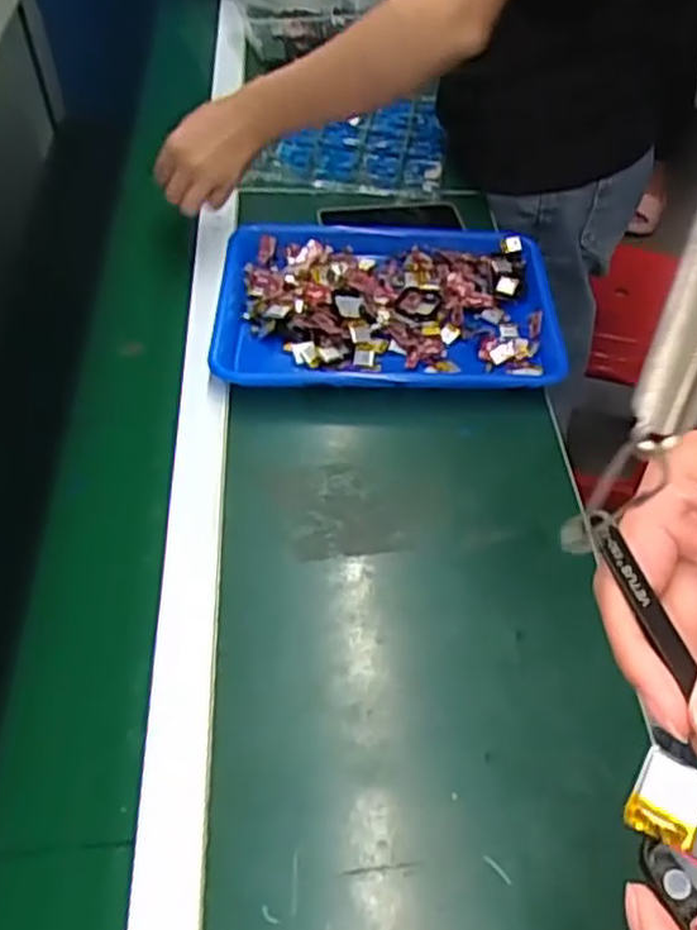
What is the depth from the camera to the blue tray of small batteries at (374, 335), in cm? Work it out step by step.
Edge pixels: (217, 305), (555, 309)
Actual span across the line of sight ≈ 34.8 cm
Span in the image = √((555 - 217)² + (309 - 305)²) = 338 px
Focal length ≈ 830 px
Distance from the camera = focal length · actual span / span in the image = 830 · 34.8 / 338 = 85.5 cm
